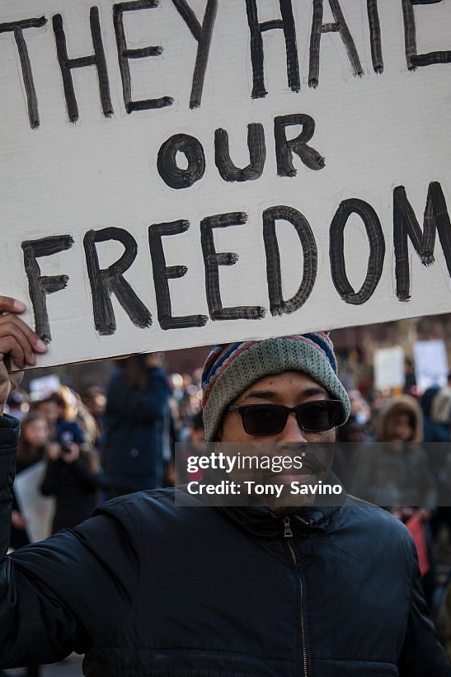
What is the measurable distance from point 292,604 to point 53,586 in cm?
46

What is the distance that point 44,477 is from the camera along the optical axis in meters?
5.83

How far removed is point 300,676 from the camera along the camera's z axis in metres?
1.61

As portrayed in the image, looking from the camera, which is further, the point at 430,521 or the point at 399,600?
the point at 430,521

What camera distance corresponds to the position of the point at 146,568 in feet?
5.44

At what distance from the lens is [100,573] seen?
1.63m

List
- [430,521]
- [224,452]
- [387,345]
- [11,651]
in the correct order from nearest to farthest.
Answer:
[11,651], [224,452], [430,521], [387,345]

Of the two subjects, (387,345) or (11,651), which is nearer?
(11,651)

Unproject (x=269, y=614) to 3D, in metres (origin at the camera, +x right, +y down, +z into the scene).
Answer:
(0.08, 0.53, 1.64)

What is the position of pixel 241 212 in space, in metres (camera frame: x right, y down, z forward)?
(0.03, -0.24, 1.63)

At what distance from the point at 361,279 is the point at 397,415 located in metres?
4.49

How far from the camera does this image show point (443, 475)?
7800 mm

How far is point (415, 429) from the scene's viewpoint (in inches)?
234

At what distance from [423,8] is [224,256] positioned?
611 mm

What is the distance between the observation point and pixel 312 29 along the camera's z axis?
1655mm

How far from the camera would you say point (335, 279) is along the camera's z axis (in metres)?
1.62

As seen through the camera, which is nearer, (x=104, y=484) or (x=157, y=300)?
(x=157, y=300)

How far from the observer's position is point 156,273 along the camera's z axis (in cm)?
163

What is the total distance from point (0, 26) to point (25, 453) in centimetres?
503

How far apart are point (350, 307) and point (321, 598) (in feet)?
1.88

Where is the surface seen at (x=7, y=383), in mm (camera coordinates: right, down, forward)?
(-395, 82, 1556)

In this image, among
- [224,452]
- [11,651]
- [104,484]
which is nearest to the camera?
[11,651]

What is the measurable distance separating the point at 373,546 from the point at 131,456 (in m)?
4.38
